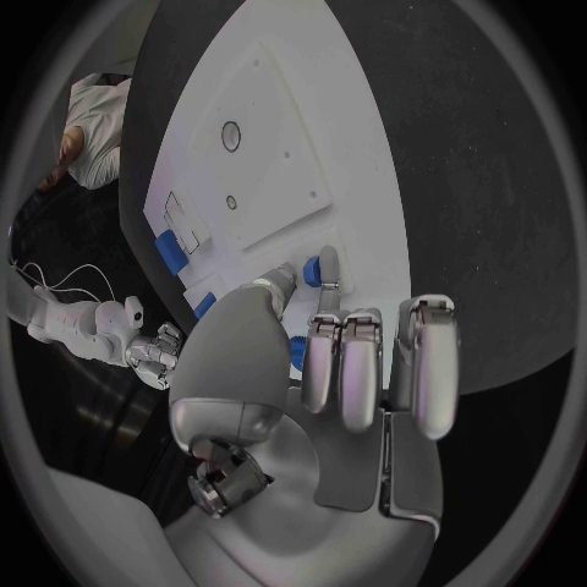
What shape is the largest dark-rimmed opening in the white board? Round, like a circle.
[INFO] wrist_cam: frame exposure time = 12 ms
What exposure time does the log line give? The log line gives an exposure time of 12 ms.
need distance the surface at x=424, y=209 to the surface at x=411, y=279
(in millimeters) approximately 52mm
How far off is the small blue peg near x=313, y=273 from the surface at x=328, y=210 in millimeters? approximately 43mm
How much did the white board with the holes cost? I can't tell what the board cost from a photo.
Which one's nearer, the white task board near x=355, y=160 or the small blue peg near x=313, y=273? the white task board
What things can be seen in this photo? There is a robot hand with metallic fingers, another white robot arm, a white board with holes, several blue pieces, a table and part of a person in a light top.
